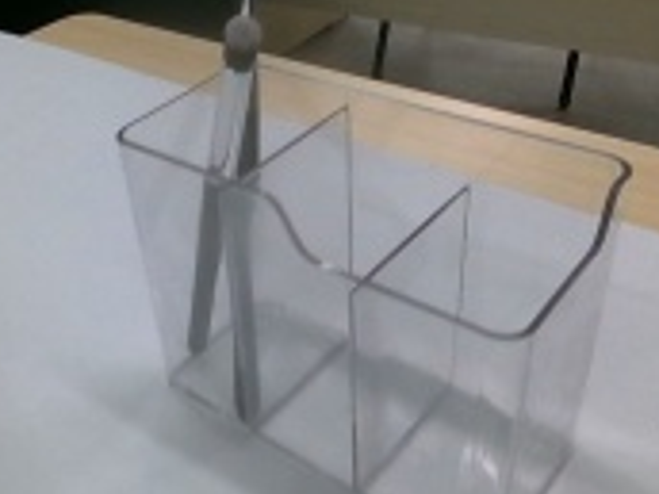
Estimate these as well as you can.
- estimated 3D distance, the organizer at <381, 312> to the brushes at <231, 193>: 5 centimeters
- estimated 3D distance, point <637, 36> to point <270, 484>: 133 centimeters
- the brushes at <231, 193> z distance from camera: 22 centimeters
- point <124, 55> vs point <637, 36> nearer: Point <124, 55>
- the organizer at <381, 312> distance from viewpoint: 20 centimeters
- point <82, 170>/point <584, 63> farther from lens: Point <584, 63>
